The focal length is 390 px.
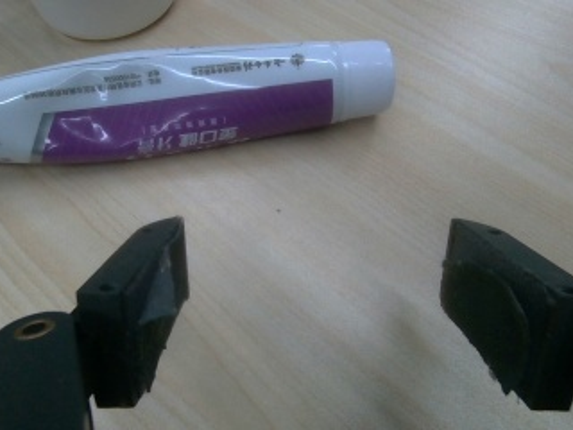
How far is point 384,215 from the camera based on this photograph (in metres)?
0.144

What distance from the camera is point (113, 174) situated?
0.504 feet

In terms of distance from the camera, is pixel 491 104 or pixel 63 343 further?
pixel 491 104

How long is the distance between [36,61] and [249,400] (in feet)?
0.598

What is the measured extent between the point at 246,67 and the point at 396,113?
0.068 m

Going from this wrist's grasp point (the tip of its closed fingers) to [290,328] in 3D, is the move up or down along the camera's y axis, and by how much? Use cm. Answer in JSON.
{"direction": "down", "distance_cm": 3.0}

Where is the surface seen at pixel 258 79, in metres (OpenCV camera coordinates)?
(-0.010, -0.047, 0.136)

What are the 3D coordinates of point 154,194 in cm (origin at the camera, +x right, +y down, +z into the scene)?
(-5.1, -0.8, 14.9)

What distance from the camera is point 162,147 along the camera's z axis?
14.6 centimetres

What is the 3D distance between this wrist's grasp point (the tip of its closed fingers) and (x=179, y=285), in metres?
0.039

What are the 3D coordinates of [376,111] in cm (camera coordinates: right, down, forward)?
(3.5, -4.0, 15.0)

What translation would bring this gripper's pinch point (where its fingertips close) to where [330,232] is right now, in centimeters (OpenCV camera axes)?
(0.9, 0.0, 2.9)

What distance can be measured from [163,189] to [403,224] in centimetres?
9.2

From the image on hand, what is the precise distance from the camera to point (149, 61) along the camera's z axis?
136 millimetres

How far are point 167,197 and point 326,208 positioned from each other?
0.200 ft

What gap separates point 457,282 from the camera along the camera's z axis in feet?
0.285

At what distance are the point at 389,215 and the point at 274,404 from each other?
0.247 feet

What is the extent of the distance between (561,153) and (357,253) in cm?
9.4

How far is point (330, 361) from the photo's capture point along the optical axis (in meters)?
0.122

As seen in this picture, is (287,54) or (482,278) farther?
(287,54)

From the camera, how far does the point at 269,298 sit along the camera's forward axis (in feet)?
0.429

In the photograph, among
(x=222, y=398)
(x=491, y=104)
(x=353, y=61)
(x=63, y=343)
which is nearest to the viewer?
(x=63, y=343)

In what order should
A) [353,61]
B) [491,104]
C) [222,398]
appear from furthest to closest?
[491,104]
[353,61]
[222,398]

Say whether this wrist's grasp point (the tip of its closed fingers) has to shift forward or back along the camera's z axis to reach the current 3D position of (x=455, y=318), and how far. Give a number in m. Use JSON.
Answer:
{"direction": "back", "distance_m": 0.022}

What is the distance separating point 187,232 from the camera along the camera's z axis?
0.466 ft

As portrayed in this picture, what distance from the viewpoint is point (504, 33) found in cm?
18.7
